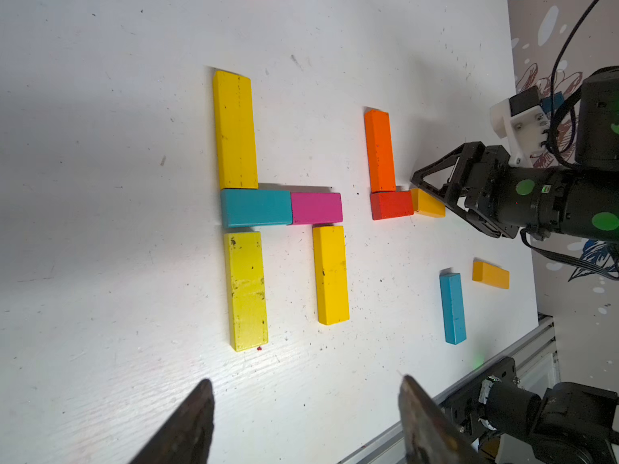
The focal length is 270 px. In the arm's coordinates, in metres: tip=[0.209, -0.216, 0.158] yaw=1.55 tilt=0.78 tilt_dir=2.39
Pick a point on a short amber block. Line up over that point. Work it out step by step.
Short amber block: pixel (428, 203)
Spot straight below the gripper: (205, 318)
Gap right in the picture ≈ 0.268 m
Gap up in the picture ≈ 0.111 m
Picture right, in the arm's axes = (cos(yaw), sin(yaw)) = (cos(1.55), sin(1.55)) = (0.021, 1.000)
Picture up, in the arm's axes = (-sin(yaw), cos(yaw)) = (-1.000, 0.021)
Move = gap right * picture right + gap up * picture up = 0.268 * (0.021, 1.000) + 0.111 * (-1.000, 0.021) = (-0.105, 0.270) m
Target = tip + move = (0.209, -0.216) + (-0.105, 0.270) = (0.104, 0.054) m
Length of the move = sqrt((-0.105)^2 + 0.270^2) = 0.290 m
Lined up before moving (within 0.02 m)? 0.290 >= 0.02, so no
